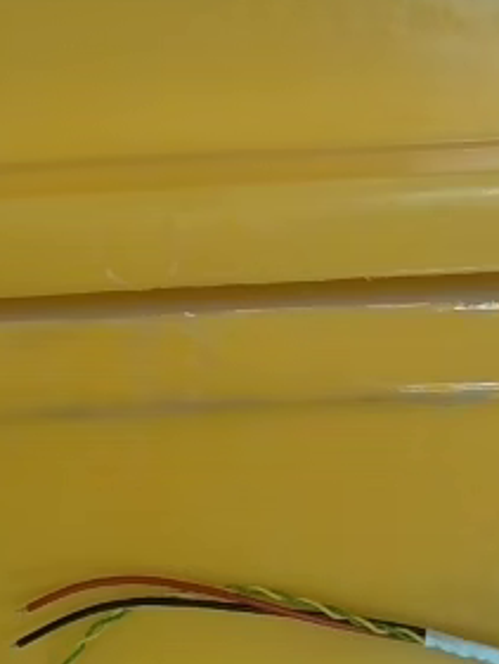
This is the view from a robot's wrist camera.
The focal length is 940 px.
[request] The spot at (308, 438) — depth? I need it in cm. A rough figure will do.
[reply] 22
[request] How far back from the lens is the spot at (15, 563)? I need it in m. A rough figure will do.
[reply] 0.21
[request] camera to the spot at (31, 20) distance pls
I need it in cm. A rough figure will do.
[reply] 20
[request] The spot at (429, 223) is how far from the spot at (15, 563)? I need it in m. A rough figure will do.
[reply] 0.13
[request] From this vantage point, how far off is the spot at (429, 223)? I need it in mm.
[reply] 150
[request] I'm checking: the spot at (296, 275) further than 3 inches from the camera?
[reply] yep
